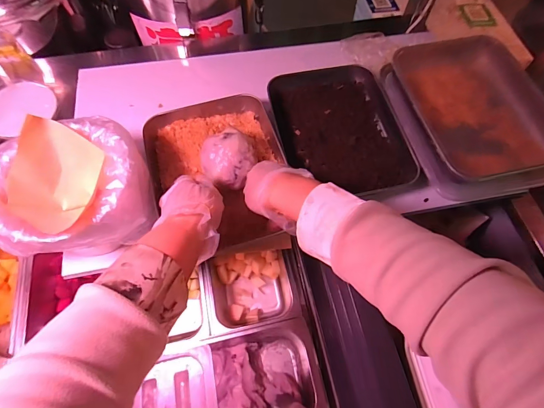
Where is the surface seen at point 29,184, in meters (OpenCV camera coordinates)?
(-0.306, -0.025, 0.424)

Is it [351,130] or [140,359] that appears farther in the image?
[351,130]

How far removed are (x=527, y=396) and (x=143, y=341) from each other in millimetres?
258

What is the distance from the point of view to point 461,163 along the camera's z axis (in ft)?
1.493

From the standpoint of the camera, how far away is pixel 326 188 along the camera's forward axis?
0.311 meters

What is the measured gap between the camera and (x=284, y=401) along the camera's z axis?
2.001 feet

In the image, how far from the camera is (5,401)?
19.8cm

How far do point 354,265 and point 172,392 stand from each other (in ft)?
1.445

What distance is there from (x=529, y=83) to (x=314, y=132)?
0.329m

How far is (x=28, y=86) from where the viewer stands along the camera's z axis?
2.053ft

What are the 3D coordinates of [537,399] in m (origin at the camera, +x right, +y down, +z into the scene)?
(0.154, 0.113, 0.184)

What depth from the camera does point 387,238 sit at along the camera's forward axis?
26.3cm

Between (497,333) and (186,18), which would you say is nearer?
(497,333)

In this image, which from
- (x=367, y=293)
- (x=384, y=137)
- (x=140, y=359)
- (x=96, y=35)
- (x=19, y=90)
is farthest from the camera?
(x=96, y=35)

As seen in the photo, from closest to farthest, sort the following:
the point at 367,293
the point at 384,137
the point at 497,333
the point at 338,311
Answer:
1. the point at 497,333
2. the point at 367,293
3. the point at 338,311
4. the point at 384,137

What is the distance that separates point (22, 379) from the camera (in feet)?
0.682

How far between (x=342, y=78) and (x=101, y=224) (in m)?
0.457

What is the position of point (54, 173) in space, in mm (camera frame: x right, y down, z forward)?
(-291, -41, 449)

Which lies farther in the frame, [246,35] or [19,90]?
[246,35]

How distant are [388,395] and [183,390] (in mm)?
335

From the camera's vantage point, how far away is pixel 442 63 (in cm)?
52.2

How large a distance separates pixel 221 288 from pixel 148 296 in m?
0.419

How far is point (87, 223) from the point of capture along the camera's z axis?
0.375 meters
